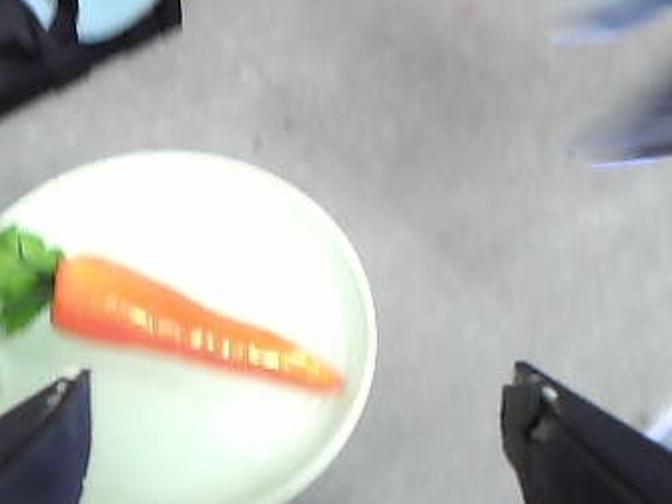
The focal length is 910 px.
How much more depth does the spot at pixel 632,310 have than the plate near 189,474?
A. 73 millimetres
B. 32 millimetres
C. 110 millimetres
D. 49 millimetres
A
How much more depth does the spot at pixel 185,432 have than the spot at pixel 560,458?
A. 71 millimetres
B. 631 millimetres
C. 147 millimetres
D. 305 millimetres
D
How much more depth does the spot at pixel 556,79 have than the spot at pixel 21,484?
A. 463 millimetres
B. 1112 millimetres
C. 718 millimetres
A
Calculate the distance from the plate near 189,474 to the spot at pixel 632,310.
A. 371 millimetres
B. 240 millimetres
B
